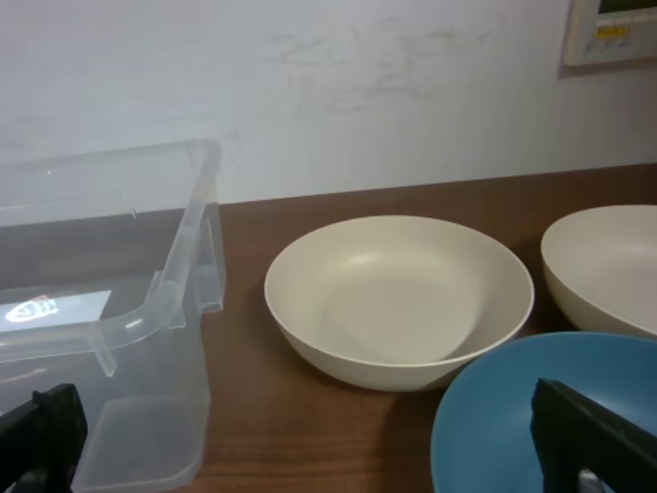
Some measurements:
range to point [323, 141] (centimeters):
58.6
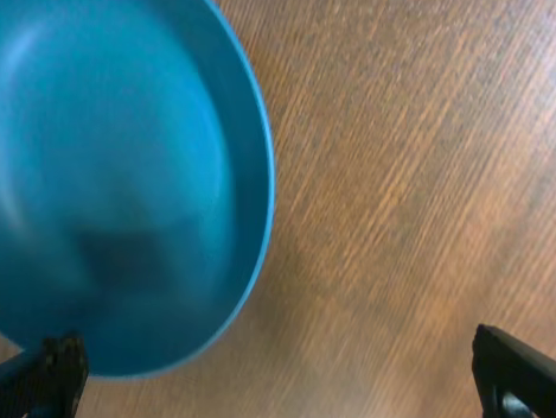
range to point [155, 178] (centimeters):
20.9
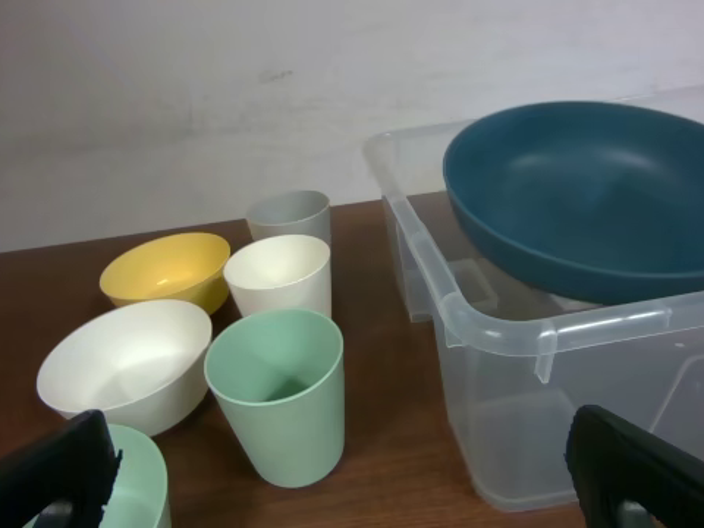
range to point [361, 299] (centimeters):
42.1
